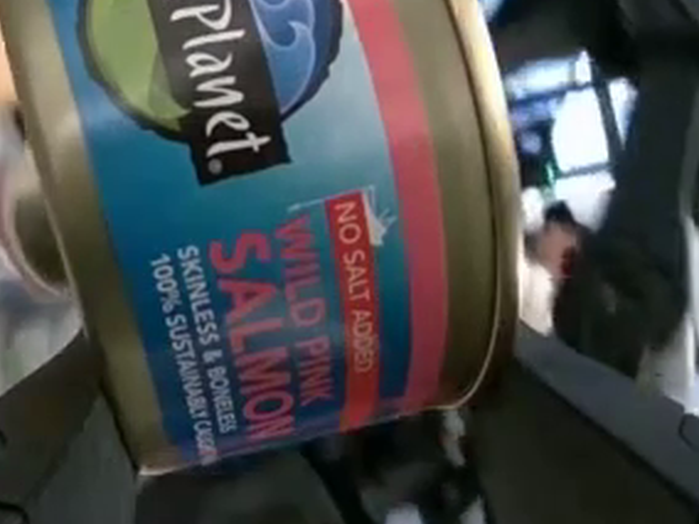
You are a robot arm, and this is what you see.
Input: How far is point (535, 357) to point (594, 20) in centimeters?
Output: 44.6
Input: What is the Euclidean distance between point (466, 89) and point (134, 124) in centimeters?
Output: 3.1
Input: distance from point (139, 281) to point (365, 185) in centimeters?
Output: 2.3
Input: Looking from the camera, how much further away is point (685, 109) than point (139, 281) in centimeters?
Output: 35.7
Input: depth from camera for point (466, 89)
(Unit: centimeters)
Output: 7.5
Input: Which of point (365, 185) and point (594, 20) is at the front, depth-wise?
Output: point (365, 185)
